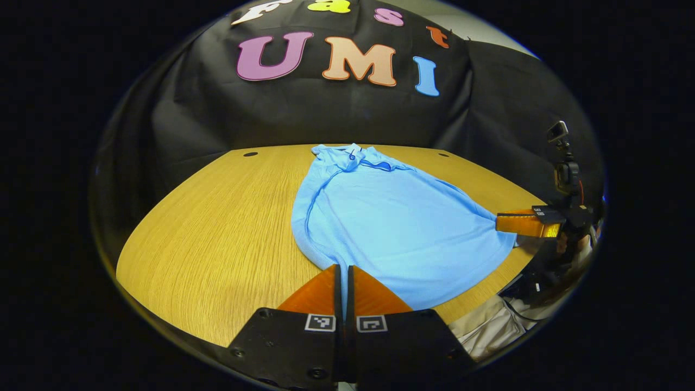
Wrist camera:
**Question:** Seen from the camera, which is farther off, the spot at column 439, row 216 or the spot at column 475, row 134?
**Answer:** spot at column 475, row 134

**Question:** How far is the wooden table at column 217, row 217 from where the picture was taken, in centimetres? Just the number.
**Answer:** 21.7

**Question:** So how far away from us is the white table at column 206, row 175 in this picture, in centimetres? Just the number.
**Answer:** white table not found

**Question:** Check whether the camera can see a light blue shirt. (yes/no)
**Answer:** yes

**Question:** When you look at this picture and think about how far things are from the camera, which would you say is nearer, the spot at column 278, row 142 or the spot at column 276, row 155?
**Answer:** spot at column 276, row 155

